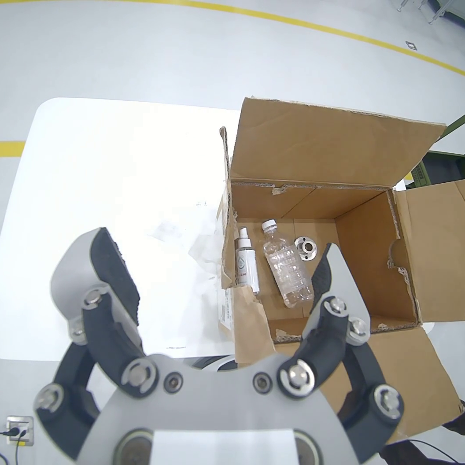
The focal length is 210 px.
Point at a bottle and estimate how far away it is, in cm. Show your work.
Position in the image: (293, 281)
Opposite edges: (268, 220), (302, 302)
Size in the image = √((302 - 268)² + (302 - 220)²) = 89 px
Real size ≈ 17.6 cm
Depth = focal length · real size / size in the image = 210 · 17.6 / 89 = 41.5 cm
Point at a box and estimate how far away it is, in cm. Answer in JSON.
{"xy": [321, 170], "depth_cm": 32.3}
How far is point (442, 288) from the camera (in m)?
0.309
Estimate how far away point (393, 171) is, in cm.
33.5
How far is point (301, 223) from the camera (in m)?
0.499
